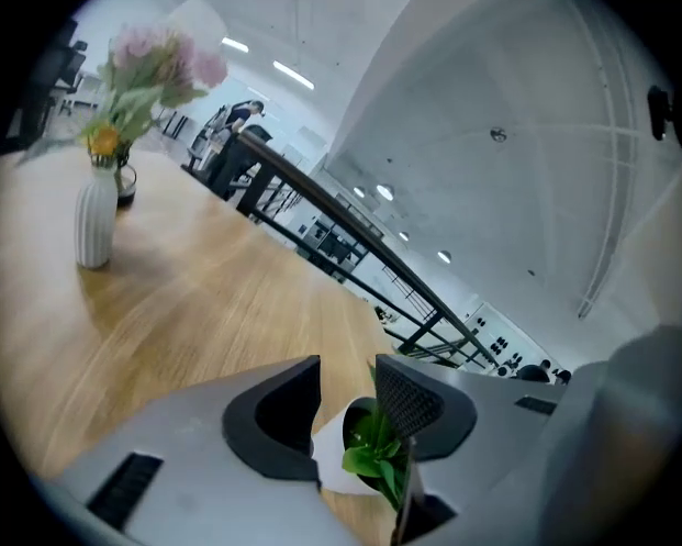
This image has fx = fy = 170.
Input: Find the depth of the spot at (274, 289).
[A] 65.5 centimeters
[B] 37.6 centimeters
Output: B
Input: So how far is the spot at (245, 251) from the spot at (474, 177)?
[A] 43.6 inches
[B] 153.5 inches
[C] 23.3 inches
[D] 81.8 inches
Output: B
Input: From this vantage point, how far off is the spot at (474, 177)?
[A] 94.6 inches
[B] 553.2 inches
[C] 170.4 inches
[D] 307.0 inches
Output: A
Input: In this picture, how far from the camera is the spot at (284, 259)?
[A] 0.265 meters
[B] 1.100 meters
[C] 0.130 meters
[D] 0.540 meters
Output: D
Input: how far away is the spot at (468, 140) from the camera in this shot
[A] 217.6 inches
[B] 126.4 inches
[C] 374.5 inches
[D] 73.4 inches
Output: D
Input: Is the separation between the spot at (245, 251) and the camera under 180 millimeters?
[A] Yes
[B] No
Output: B
